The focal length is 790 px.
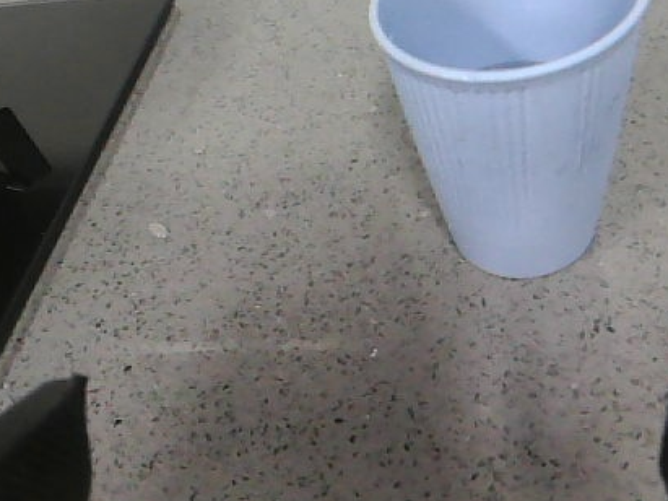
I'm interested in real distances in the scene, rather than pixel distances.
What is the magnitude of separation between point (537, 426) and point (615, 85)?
0.111 metres

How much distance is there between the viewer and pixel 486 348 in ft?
0.916

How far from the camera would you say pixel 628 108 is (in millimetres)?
339

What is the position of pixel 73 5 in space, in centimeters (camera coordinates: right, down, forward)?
(-15.6, -14.8, 48.8)

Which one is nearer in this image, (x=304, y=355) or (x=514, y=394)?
(x=514, y=394)

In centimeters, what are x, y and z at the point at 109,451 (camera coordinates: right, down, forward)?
(-7.8, 7.0, 28.9)

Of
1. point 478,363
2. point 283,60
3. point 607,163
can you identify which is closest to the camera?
point 607,163

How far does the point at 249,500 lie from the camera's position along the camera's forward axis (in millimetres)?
265

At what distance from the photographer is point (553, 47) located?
27.4cm

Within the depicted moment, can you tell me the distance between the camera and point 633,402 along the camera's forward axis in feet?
0.835

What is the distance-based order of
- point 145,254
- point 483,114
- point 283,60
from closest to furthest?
point 483,114
point 145,254
point 283,60

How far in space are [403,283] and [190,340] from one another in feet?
0.278

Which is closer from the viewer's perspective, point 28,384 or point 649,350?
point 649,350

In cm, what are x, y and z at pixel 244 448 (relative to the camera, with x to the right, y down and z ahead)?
(-3.0, 6.7, 27.7)

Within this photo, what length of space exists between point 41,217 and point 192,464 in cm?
15.2

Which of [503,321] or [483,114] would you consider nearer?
[483,114]

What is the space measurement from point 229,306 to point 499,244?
111 millimetres

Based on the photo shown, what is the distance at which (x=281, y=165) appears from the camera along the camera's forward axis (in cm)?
36.7

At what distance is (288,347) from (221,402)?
31 mm

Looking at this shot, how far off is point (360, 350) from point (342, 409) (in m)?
0.024

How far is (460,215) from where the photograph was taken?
27.3 centimetres

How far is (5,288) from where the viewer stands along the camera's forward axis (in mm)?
345

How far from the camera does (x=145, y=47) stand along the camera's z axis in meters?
0.444
